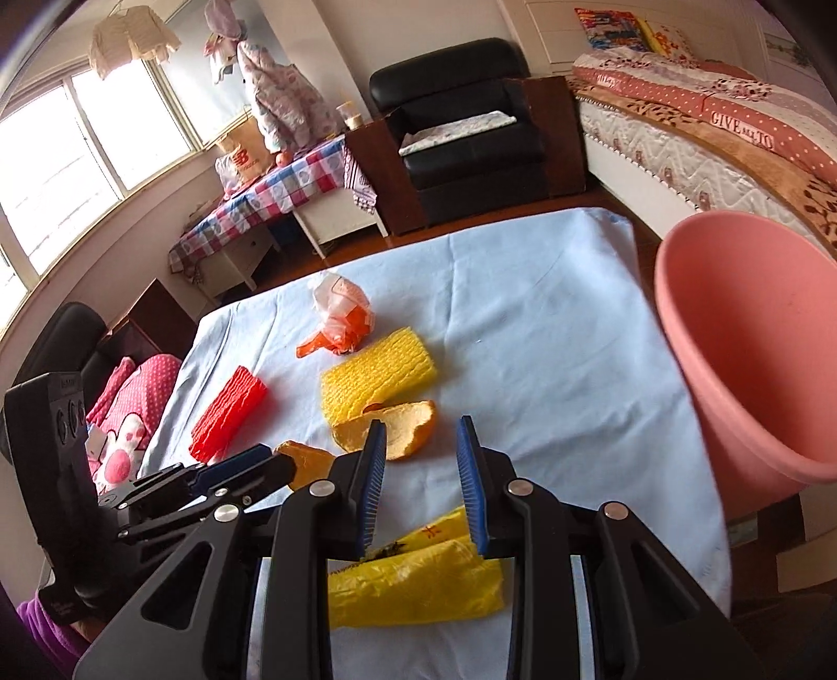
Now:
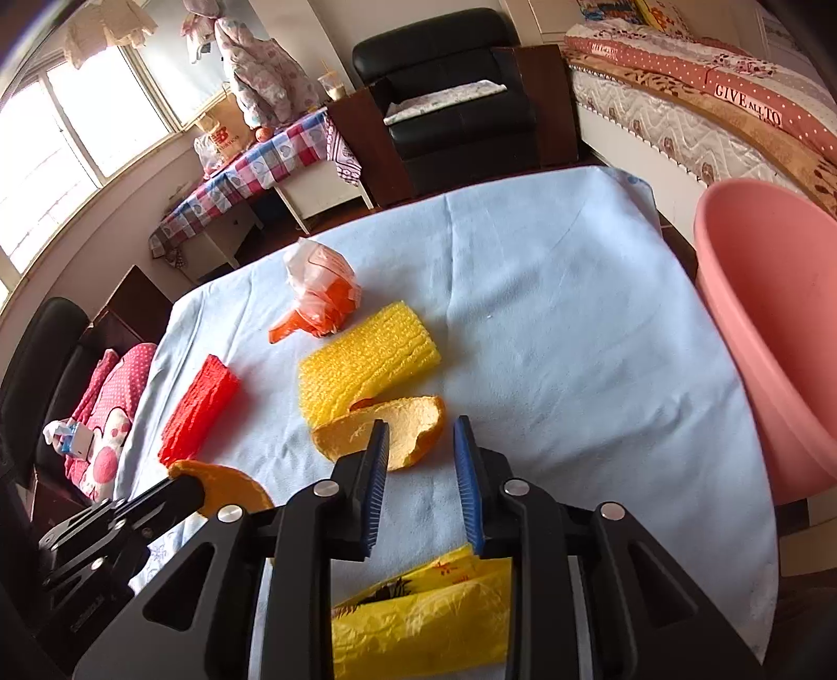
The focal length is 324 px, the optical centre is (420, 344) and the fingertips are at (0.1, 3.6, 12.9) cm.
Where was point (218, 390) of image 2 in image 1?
[249, 395]
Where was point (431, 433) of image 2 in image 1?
[425, 428]
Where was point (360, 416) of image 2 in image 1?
[371, 417]
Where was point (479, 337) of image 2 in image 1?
[470, 356]
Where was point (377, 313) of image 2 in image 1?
[388, 336]
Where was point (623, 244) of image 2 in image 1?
[595, 279]
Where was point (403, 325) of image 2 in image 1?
[408, 346]
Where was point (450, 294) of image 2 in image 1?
[448, 322]
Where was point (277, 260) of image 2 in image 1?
[301, 287]
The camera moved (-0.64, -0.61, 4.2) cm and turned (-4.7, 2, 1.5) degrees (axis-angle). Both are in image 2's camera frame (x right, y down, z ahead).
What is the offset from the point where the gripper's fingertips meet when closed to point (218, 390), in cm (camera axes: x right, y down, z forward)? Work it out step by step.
In image 1: (249, 395)
Lens distortion: too large to triangulate
Depth by eye: about 19.2 cm
Right of the camera: about -14.1 cm
Down from the camera: about 3.2 cm
From the fingertips = (right, down, depth) - fingertips = (-14.1, 3.2, 19.2) - (0.1, 3.6, 12.9) = (-14.2, -0.4, 6.3) cm
Between the fingers? no
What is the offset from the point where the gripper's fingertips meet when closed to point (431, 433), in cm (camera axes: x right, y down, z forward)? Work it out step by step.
In image 1: (425, 428)
Lens distortion: small
Without the rotation = (425, 428) rotated by (4.7, -2, -1.5) degrees = (416, 400)
Shift in y = 400 - 433 = -33 px
Pixels from centre = 400 - 344 = 56 px
Depth = (focal length * move down - pixels from centre * move ahead) / shift = (324 * (-0.61) - 56 * 4.2) / (-33) = (-197.64 - 235.2) / (-33) = -432.84 / (-33) = 13.1 cm
Right of the camera = (x - centre x) * depth / focal length = (431 - 420) * 13.1 / 324 = 0.4 cm
Down from the camera = (y - centre y) * depth / focal length = (433 - 344) * 13.1 / 324 = 3.6 cm
From the fingertips = (right, down, depth) - fingertips = (0.4, 3.6, 13.1) - (0.1, 3.6, 12.9) = (0.3, 0.0, 0.2) cm
Between the fingers? yes
